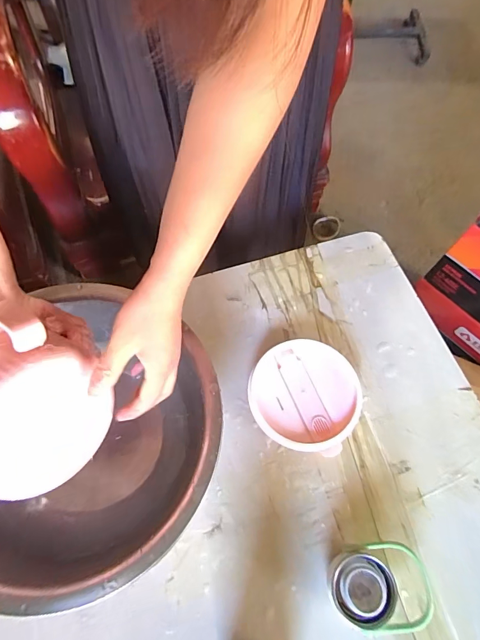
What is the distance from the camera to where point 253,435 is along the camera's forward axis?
1.649ft

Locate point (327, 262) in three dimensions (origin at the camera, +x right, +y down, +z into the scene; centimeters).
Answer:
(14.0, -9.2, 62.0)

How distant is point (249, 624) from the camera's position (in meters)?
0.42

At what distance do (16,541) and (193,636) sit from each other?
0.21m

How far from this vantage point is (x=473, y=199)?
1221mm

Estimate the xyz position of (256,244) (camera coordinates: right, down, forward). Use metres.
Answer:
(0.032, -0.149, 0.760)

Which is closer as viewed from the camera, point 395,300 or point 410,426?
point 410,426

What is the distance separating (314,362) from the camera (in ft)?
1.75

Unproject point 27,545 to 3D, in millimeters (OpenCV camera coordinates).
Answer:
(-217, 230, 395)

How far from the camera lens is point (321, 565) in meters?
0.44

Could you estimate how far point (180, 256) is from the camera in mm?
331

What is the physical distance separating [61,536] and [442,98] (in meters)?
1.88

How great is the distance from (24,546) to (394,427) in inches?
17.52

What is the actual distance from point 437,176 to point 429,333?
999mm

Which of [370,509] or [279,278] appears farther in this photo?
[279,278]

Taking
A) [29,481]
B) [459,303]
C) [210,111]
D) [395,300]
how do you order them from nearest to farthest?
[210,111] < [29,481] < [395,300] < [459,303]

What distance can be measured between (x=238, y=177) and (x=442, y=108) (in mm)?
1598

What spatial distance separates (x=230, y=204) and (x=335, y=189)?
103.4cm

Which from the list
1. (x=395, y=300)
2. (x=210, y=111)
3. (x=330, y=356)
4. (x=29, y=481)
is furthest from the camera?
(x=395, y=300)

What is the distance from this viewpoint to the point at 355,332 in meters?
0.57

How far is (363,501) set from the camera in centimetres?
47.1

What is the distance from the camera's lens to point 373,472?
48.5 centimetres

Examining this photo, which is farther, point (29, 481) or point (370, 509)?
point (370, 509)
